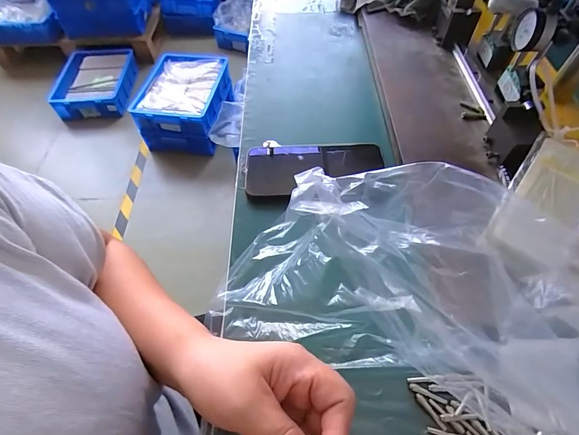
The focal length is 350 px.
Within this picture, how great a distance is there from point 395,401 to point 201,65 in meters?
1.587

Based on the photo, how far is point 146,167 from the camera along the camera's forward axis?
149.1 centimetres

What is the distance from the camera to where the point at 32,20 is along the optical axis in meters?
1.855

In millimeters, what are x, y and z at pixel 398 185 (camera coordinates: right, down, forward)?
(75, -22, 239)

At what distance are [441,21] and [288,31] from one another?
0.247 metres

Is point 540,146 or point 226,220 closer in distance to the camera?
point 540,146

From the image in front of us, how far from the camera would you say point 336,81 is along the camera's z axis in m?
0.505

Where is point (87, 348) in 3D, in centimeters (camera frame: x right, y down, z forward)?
(-12.6, 8.2, 21.5)

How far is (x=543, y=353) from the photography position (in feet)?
0.874

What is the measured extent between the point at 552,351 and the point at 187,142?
4.631 feet

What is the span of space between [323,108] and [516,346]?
34.6 centimetres

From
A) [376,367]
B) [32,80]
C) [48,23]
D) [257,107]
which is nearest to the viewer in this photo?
[376,367]

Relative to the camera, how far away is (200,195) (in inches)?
55.49

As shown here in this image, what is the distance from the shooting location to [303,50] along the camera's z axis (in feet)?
1.835

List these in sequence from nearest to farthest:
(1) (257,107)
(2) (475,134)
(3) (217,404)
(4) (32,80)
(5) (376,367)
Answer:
(3) (217,404) → (5) (376,367) → (2) (475,134) → (1) (257,107) → (4) (32,80)

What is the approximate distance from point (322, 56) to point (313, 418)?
499 millimetres

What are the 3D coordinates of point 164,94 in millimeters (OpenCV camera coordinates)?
(-517, -507, 1423)

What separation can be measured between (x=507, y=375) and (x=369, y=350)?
106 millimetres

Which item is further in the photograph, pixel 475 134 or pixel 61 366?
pixel 475 134

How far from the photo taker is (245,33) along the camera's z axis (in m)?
1.896

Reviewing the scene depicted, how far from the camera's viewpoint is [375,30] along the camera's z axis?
556 mm

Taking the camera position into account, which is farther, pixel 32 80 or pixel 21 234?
pixel 32 80

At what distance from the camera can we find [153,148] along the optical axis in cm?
152.1
